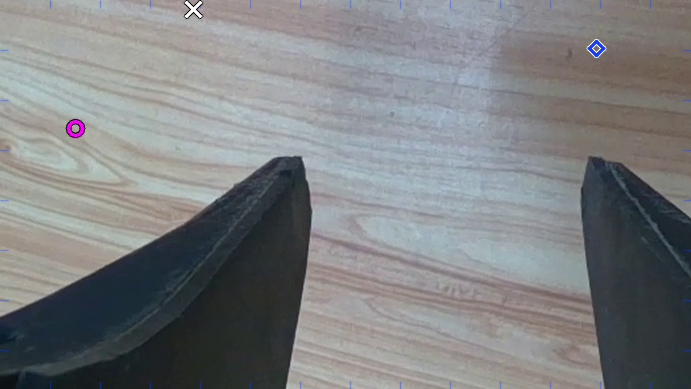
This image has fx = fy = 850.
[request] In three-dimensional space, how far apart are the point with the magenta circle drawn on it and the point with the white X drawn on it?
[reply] approx. 5.6 cm
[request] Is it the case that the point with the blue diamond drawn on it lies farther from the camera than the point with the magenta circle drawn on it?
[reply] no
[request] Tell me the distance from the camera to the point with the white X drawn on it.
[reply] approx. 22.3 cm
